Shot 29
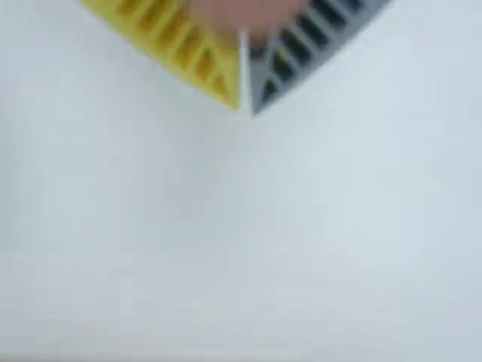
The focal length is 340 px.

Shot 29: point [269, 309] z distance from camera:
7.6 inches.
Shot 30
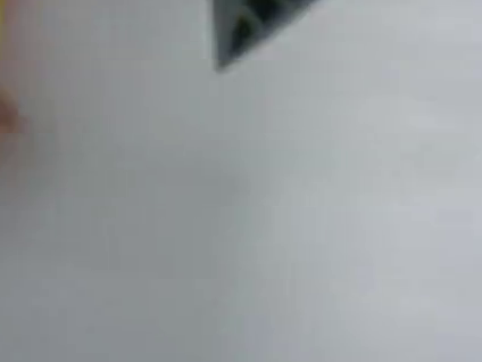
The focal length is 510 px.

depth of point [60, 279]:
6.2 inches.
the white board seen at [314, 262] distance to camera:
6.4 inches.
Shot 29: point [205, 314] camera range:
7.6 inches.
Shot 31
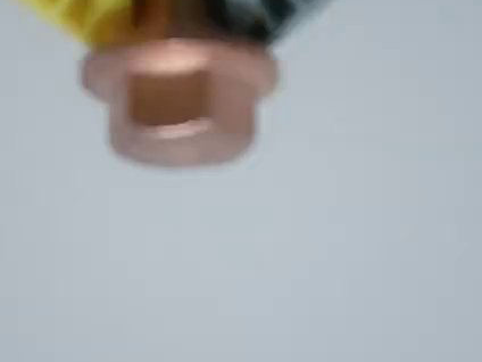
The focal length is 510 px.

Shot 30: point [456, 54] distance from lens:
6.3 inches.
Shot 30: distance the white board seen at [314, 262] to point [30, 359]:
3.7 inches.
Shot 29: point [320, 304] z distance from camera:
7.6 inches.
